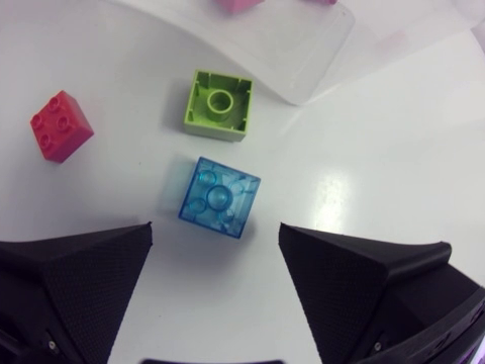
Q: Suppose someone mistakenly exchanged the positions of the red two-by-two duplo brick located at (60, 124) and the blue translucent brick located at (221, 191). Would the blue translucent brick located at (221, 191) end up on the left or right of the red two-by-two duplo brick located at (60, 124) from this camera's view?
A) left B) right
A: A
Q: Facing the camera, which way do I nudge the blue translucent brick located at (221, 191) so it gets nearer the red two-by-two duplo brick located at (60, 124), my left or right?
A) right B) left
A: A
